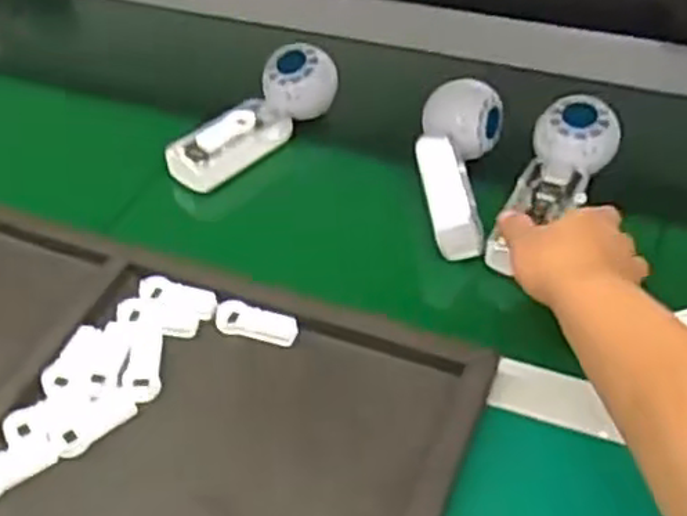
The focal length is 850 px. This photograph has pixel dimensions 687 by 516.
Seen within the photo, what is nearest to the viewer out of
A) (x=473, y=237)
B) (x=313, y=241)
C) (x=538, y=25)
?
(x=473, y=237)

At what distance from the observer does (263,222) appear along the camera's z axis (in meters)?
0.720

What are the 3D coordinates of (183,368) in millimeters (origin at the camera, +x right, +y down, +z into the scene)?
(-107, 74, 559)

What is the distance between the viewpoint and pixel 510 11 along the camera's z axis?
0.938m

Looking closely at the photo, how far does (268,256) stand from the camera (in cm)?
72.0

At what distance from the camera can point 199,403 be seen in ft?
1.775

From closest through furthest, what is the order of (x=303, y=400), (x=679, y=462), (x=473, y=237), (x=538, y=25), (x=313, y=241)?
(x=679, y=462) → (x=303, y=400) → (x=473, y=237) → (x=313, y=241) → (x=538, y=25)

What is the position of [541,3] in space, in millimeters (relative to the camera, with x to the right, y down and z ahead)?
(202, -262, 920)

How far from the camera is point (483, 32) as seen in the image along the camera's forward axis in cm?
95.0

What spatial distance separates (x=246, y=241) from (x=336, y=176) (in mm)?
93

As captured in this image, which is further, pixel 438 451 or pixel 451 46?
pixel 451 46

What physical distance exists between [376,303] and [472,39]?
38.6cm

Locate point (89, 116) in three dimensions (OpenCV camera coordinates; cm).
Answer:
(-30.8, -16.9, 102.0)

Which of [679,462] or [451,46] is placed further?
[451,46]

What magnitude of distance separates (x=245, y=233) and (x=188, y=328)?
0.523 feet

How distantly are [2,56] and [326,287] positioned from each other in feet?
2.339

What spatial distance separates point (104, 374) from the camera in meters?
0.547

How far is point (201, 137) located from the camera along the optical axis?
702mm

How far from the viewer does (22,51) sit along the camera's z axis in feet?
3.836

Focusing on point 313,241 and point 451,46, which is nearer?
point 313,241

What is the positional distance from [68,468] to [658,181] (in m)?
0.564

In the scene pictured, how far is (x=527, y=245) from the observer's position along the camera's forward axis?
57.8 centimetres

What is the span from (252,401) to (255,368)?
26 mm
